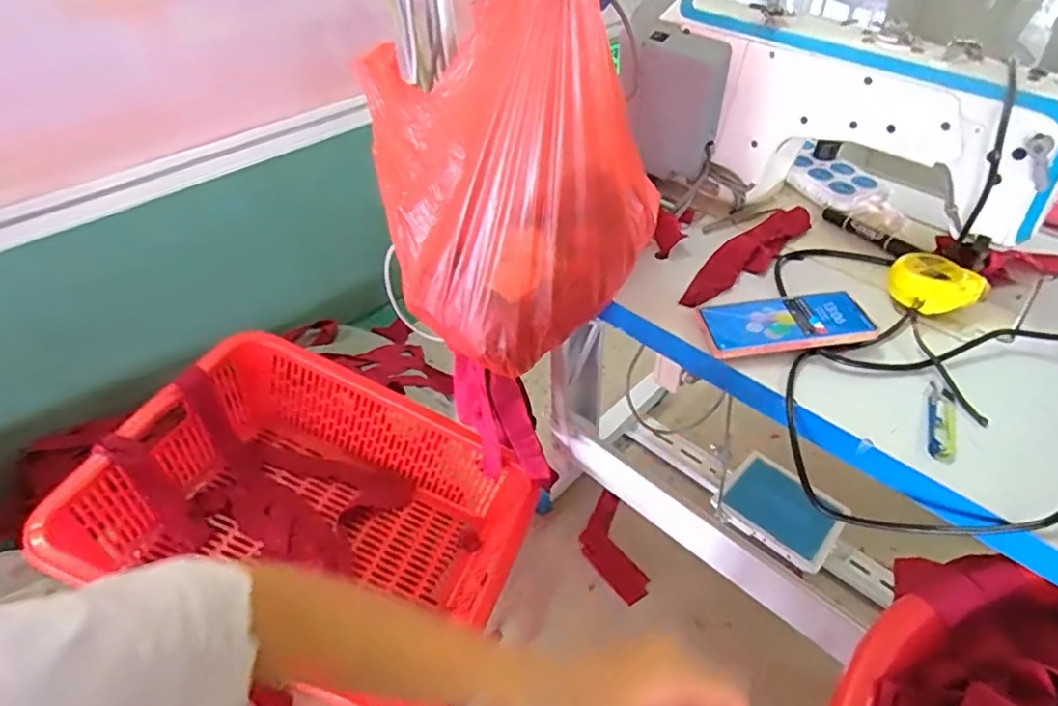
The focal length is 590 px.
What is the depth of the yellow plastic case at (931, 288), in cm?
63.4
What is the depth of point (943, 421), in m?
0.522
